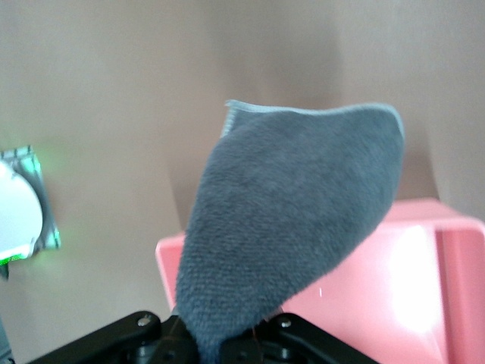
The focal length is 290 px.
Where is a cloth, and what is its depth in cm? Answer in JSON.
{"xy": [295, 212], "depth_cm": 12.3}
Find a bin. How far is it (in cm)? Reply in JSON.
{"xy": [409, 289], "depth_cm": 36.0}
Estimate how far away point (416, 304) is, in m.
0.361
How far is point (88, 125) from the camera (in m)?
0.469
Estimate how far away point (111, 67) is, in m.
0.431
